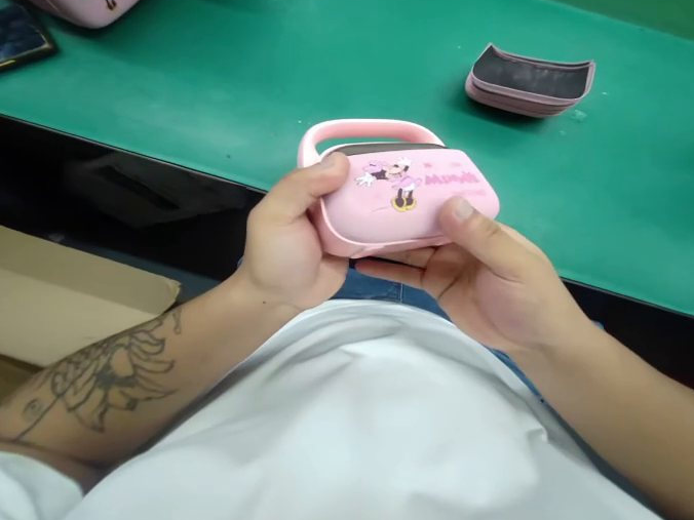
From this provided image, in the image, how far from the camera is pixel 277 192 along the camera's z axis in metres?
0.16

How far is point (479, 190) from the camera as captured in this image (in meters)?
0.17

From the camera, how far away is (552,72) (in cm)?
27.1

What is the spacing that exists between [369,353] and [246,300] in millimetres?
118

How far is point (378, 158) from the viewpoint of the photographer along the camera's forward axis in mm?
167

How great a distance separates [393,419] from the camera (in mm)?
213

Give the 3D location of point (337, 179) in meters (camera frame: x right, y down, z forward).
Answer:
(-0.005, -0.055, 0.157)

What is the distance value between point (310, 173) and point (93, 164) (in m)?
0.76

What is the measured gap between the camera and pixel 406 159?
0.554 feet

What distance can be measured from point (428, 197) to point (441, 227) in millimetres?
22

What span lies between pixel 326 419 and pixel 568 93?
39.5cm

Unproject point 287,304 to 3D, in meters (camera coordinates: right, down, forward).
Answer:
(-0.035, 0.034, 0.202)

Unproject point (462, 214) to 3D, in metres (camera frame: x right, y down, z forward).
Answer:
(0.057, -0.030, 0.154)

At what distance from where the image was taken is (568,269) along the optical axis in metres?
0.33

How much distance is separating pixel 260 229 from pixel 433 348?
19.9 centimetres

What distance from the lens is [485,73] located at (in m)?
0.27

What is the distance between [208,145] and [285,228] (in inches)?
8.29

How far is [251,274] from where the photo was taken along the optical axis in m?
0.18
